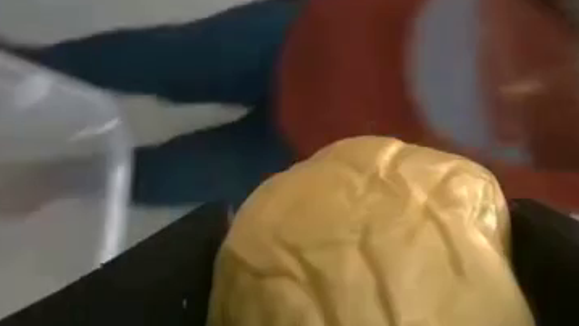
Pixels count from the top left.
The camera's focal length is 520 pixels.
> Report the depth value at the spot at pixel [229, 58]. Answer in cm.
81.2
> Report the depth value at the spot at pixel [295, 207]. Answer in cm.
9.0
> Report the depth value at the spot at pixel [462, 175]. Answer in cm.
9.5
> Report the depth value at the spot at pixel [183, 199]. Answer in cm.
88.9
